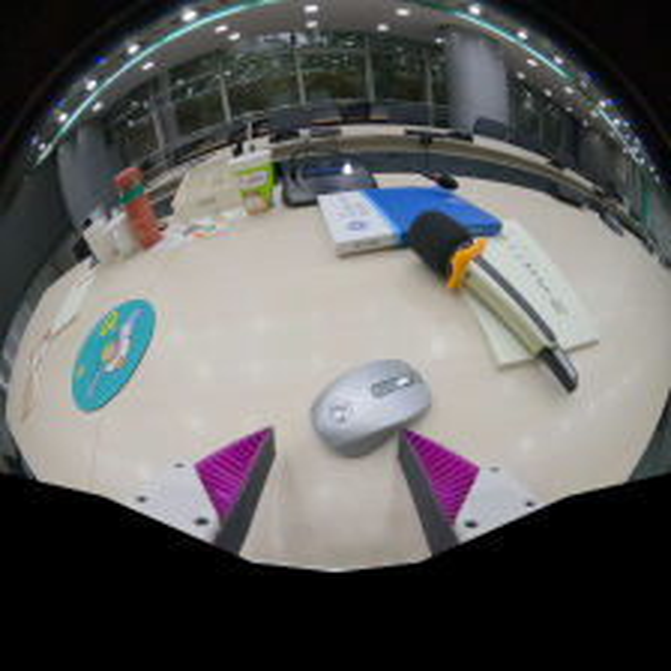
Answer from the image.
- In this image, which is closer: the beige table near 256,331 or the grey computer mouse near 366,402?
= grey computer mouse
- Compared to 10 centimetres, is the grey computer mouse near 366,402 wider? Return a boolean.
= False
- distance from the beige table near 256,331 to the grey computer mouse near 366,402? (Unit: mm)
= 159
